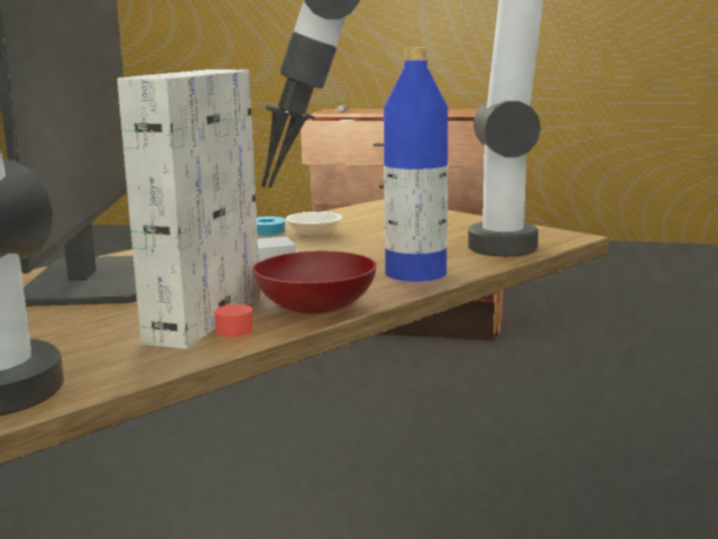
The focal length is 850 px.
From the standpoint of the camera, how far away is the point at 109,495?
78.02 inches

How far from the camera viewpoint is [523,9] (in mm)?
1223

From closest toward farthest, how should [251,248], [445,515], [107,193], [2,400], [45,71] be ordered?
[2,400] < [45,71] < [251,248] < [107,193] < [445,515]

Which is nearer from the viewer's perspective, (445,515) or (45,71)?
(45,71)

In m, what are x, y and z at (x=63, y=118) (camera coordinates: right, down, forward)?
(-0.366, -0.187, 1.057)

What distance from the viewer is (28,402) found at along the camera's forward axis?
2.578 ft

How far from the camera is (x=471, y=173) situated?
2795 millimetres

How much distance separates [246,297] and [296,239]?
14.58 inches

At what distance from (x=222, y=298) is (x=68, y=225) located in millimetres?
227

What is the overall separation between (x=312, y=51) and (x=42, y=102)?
0.393m

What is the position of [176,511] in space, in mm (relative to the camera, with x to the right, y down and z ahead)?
(-407, 540, 1910)

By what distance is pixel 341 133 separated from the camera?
9.047 feet

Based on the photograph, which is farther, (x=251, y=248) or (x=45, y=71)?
(x=251, y=248)

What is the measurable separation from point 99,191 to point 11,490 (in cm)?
111.0

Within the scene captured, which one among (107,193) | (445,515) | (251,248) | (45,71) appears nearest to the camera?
(45,71)

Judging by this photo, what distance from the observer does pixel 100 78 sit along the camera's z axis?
124.4 cm

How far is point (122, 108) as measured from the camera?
0.882 meters

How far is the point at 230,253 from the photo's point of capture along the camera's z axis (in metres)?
1.024

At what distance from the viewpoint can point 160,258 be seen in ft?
3.002

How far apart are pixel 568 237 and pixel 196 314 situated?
70.8cm

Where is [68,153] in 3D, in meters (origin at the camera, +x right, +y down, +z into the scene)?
(-0.365, -0.146, 1.077)

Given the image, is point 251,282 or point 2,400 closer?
point 2,400

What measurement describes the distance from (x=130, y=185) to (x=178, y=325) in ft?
0.517
